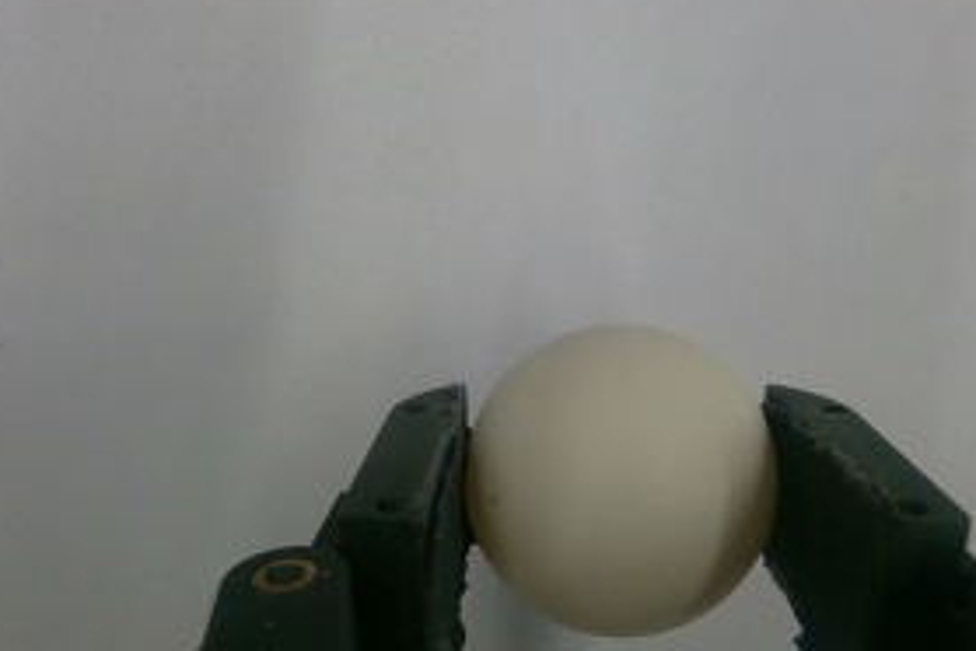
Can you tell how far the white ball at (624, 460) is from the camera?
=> Estimated at 7.5 cm.
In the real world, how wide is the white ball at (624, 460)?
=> 3.3 cm
